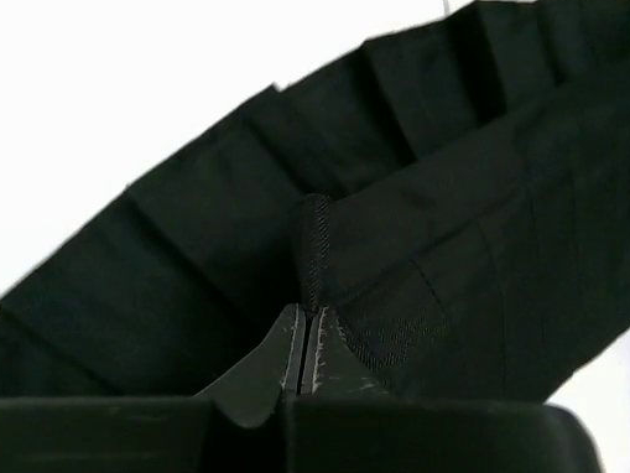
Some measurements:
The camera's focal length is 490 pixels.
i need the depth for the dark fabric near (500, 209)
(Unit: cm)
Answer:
28.2
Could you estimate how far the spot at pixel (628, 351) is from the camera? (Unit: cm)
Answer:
36.1
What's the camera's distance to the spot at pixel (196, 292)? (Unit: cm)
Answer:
23.5
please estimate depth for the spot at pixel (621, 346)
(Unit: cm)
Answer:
35.8
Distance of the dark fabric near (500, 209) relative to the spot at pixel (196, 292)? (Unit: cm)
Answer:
17.7
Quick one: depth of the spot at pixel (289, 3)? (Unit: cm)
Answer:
25.5
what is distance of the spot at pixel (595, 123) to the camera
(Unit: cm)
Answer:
31.6
